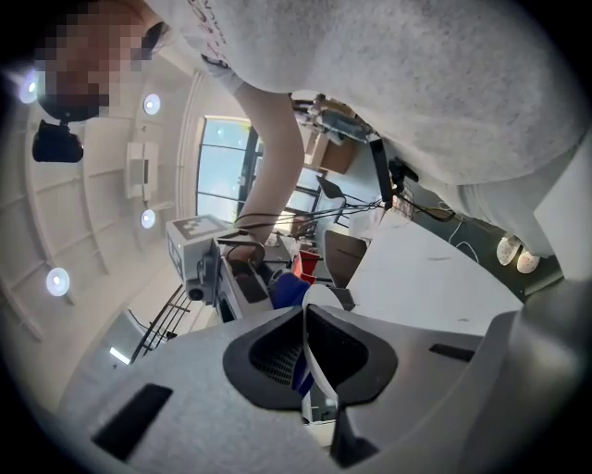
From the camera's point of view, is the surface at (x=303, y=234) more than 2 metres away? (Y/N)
Y
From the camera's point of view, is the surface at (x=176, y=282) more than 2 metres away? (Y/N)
Y
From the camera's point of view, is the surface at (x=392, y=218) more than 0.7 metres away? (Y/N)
N
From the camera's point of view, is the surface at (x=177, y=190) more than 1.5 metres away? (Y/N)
Y
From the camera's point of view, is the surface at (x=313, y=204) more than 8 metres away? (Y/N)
N
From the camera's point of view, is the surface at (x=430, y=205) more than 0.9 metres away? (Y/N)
N
